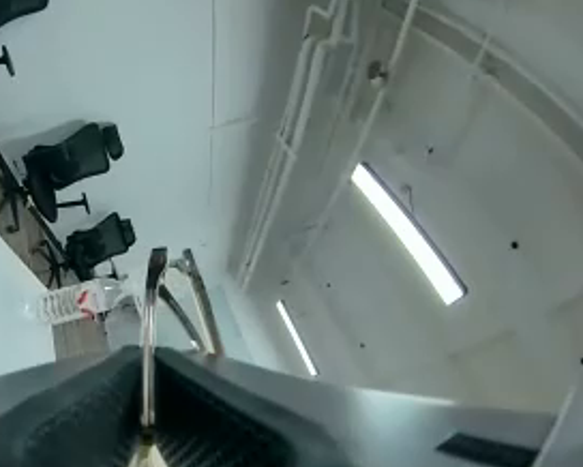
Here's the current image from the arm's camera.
Q: How far is the surface at [196, 50] from where the picture was taken? Reply in plain English.
A: Its depth is about 2.28 m.
Q: What depth would a depth sensor at the camera report for the surface at [54, 106]? Reply in plain English.
A: It's roughly 1.91 m from the lens.
Q: How far does the surface at [401, 266] lie from the point of view of this shot? Reply in plain English.
A: Close to 3.50 m.
Q: Based on this photo, what's the distance between the surface at [419, 61] and the surface at [20, 309]? Reply in plain English.
A: About 2.94 m, straight-line.
Q: does the surface at [213, 200] exceed 3 m in distance from the camera
(Y/N)
A: Y
Q: How far is the surface at [196, 50] located from the surface at [213, 200]? Reply in plain English.
A: About 2.19 m apart.
